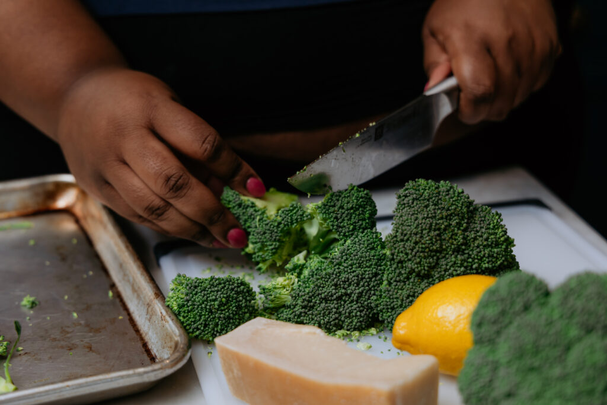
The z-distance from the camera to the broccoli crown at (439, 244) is 23 inches.
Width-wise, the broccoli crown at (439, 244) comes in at 4 inches.
